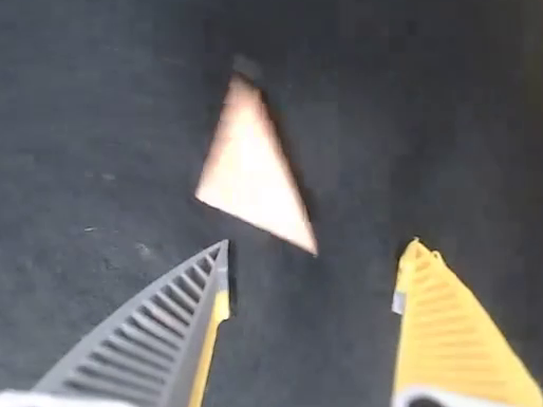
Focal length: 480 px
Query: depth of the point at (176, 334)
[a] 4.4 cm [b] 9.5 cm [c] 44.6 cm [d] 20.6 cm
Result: [b]
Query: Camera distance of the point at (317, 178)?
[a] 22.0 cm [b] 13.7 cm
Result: [b]
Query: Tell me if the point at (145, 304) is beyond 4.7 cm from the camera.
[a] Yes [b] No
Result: [a]
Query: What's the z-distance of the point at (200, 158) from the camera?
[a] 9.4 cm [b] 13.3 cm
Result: [b]
